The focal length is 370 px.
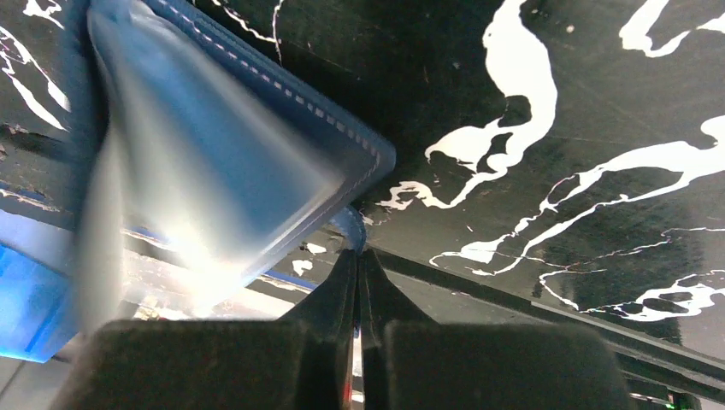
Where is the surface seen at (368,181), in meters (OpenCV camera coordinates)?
(0.002, -0.008, 0.113)

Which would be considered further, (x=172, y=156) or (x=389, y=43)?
(x=172, y=156)

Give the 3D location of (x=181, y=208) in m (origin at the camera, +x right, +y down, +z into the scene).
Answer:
(-0.070, 0.000, 0.143)

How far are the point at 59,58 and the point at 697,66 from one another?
0.16 meters

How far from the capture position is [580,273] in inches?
5.61

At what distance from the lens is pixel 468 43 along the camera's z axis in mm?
74

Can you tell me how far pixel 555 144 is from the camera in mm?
91

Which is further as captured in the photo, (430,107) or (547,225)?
(547,225)

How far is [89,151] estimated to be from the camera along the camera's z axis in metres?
0.16

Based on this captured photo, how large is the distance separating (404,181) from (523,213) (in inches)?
1.55

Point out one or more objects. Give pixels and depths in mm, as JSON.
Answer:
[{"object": "card holder", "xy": [222, 145], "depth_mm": 113}]

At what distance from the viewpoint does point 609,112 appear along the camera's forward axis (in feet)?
0.26

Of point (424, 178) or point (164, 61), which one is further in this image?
point (424, 178)

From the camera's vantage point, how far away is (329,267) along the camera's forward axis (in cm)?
21.9

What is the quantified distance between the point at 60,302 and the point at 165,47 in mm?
603

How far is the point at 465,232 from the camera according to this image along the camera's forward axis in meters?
0.14

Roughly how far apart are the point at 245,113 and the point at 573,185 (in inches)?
3.65

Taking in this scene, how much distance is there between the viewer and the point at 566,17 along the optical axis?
65 millimetres
